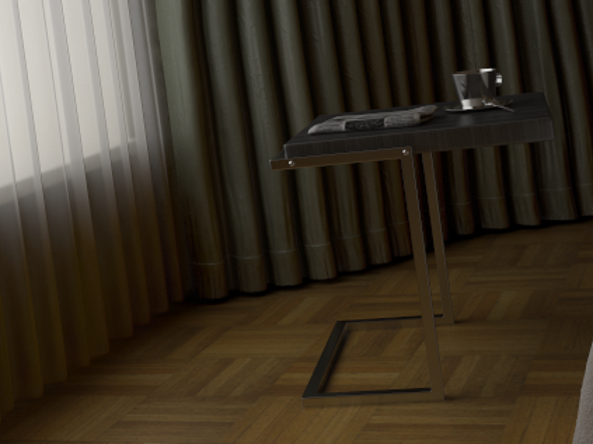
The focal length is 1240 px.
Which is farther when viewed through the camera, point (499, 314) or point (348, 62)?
point (348, 62)

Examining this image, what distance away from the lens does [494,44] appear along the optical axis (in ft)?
12.6

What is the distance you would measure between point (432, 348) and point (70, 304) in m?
0.85

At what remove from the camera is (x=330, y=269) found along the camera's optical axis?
3503 mm

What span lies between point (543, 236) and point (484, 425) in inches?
61.4

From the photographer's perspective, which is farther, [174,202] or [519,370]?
[174,202]

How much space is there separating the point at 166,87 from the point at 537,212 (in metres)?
1.24

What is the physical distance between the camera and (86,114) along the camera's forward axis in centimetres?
297

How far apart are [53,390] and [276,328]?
59 cm

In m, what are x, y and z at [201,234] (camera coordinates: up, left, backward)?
(-0.03, 0.26, -3.41)

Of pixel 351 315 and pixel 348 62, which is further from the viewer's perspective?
pixel 348 62

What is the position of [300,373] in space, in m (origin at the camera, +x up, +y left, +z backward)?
(-0.32, -0.01, -2.77)

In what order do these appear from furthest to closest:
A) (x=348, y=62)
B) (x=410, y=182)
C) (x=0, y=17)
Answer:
(x=348, y=62), (x=0, y=17), (x=410, y=182)

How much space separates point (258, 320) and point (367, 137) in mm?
930

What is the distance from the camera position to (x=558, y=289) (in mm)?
3205

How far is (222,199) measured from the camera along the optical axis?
348cm

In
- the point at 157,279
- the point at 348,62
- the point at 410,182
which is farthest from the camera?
the point at 348,62

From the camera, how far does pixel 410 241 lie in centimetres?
369

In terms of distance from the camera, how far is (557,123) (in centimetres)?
387

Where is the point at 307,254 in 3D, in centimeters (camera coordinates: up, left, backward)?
(-9, -3, -351)

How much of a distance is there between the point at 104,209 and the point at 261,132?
598 millimetres

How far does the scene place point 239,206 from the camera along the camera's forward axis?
344 centimetres

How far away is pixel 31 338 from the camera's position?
2.65 metres
